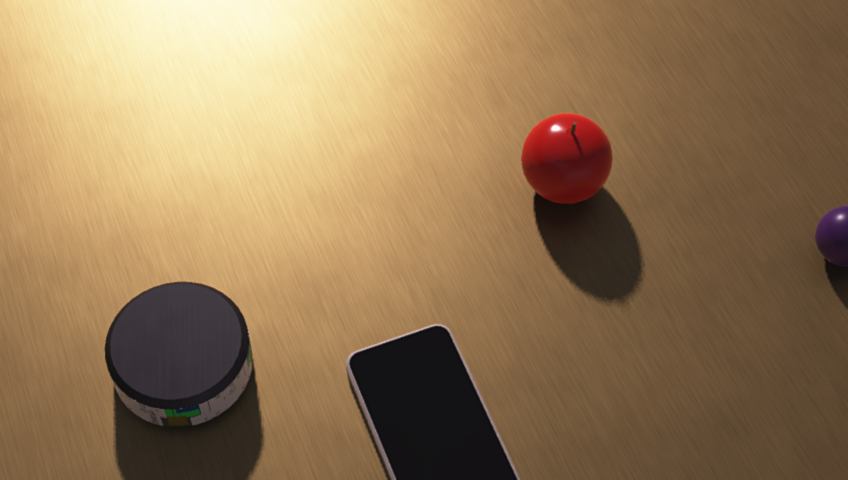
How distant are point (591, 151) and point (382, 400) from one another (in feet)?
0.688

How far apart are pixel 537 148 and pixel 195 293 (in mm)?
237

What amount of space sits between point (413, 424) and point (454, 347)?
0.189 feet

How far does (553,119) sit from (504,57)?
112mm

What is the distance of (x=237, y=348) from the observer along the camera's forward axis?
2.364 ft

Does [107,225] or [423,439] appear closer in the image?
[423,439]

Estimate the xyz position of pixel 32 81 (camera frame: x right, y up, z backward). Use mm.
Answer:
(-279, 113, -867)

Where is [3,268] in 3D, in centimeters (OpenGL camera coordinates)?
(-27.1, -1.8, -78.4)

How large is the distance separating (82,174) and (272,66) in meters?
0.157

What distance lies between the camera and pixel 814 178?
845mm

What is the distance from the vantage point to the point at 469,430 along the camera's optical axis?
727 mm

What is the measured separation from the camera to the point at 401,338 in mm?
758

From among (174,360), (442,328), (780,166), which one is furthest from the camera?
(780,166)

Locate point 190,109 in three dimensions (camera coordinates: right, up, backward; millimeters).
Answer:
(-164, 92, -858)

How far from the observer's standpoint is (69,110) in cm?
85.4

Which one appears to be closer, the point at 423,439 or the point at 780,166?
the point at 423,439

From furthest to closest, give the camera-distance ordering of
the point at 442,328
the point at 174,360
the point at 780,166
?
1. the point at 780,166
2. the point at 442,328
3. the point at 174,360

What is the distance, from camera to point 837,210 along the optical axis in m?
0.789

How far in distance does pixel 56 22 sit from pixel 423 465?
43.8cm

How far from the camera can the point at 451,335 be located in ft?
2.496

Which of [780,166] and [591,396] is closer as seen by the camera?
[591,396]

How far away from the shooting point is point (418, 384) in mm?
742

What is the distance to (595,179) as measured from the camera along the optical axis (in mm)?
792
